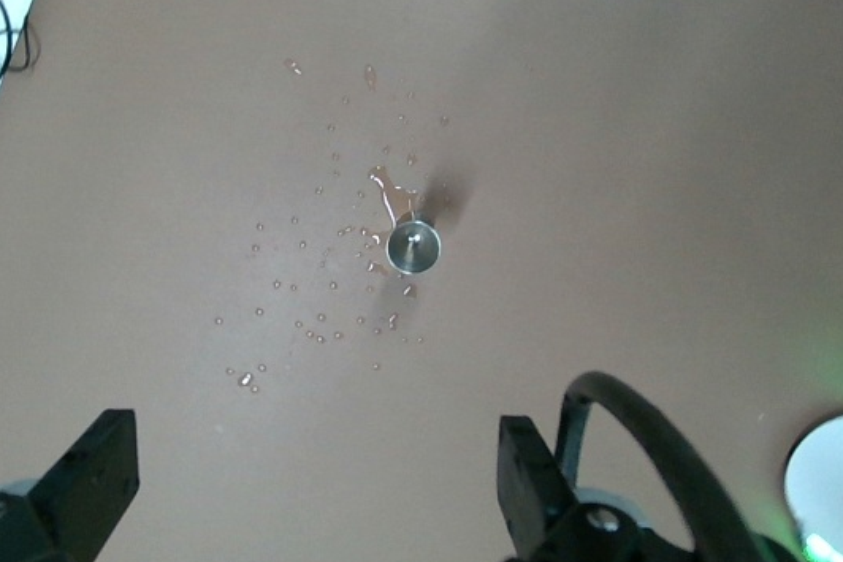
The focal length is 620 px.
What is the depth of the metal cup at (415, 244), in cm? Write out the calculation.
Actual size ≈ 5.0 cm
Edges: (398, 270), (429, 224)
Size in pixels = √((429 - 398)² + (270 - 224)²) = 55 px
Distance = focal length × actual size / size in pixels = 620 × 5.0 / 55 = 56.4 cm
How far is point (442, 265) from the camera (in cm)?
66.1
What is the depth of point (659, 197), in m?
0.633
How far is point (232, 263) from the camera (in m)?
0.679
